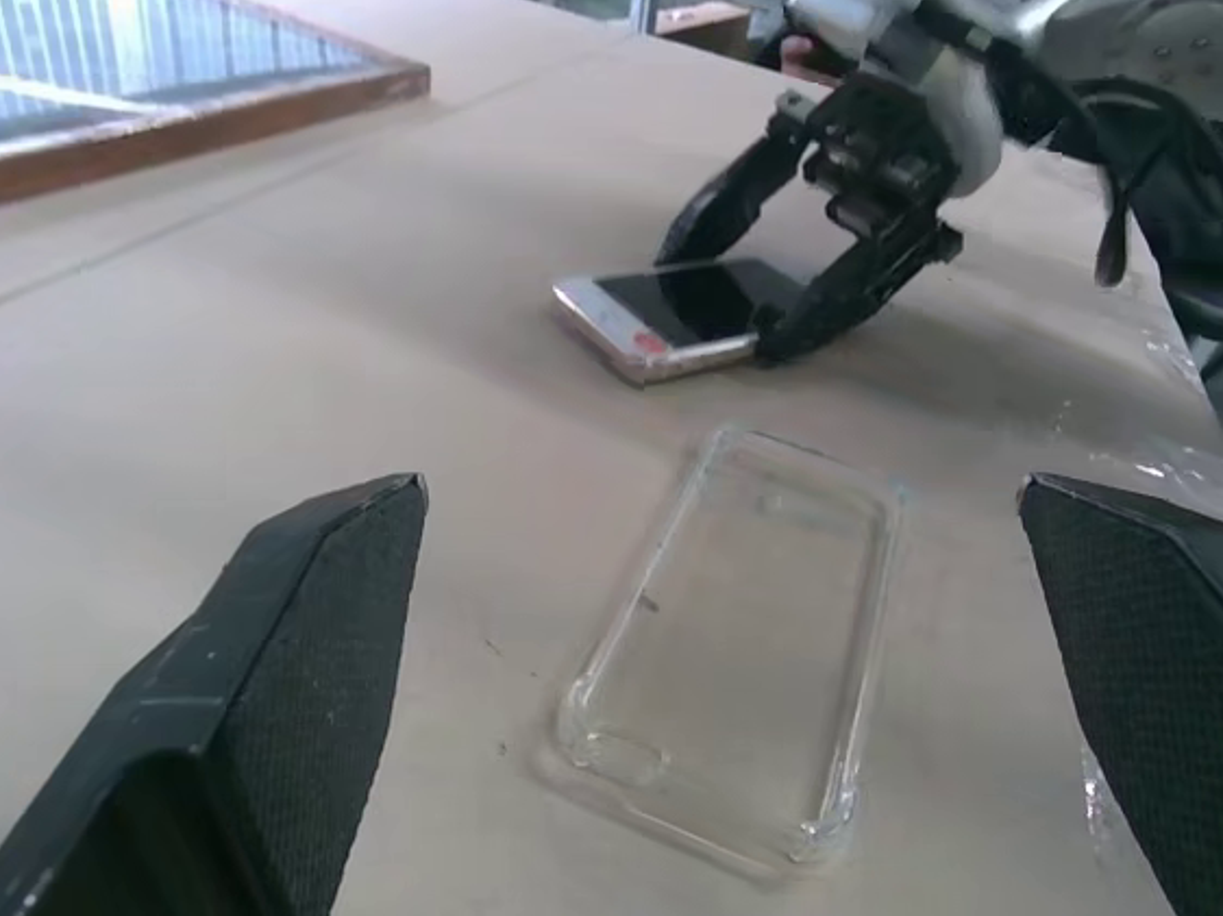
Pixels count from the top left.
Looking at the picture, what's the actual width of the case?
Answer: 5.6 centimeters.
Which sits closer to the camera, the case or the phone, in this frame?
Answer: The case.
